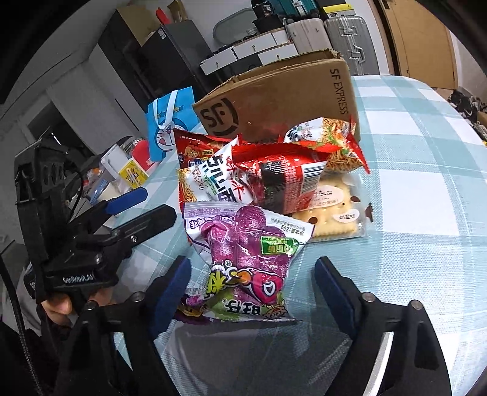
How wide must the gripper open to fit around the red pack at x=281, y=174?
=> 6.2 cm
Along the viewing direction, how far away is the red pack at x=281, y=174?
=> 11.9 cm
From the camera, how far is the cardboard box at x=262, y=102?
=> 20.3 cm
